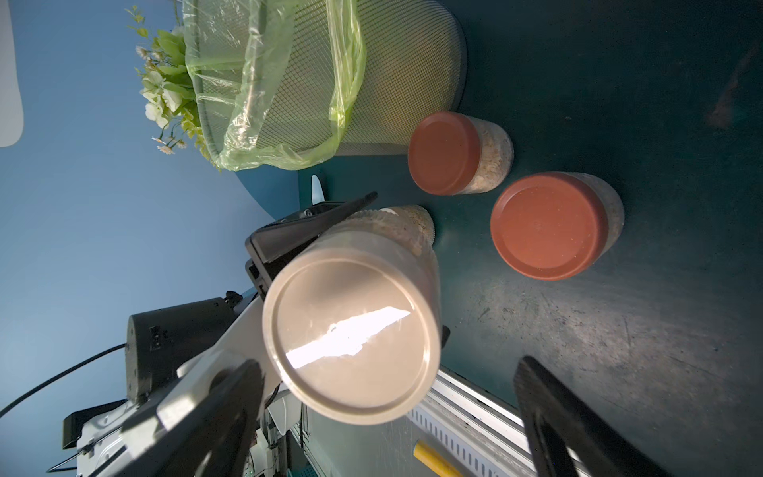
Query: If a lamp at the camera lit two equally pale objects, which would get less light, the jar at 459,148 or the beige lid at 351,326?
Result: the jar
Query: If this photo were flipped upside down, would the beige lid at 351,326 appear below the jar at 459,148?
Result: no
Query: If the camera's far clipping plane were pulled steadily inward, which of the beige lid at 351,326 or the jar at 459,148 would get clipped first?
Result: the jar
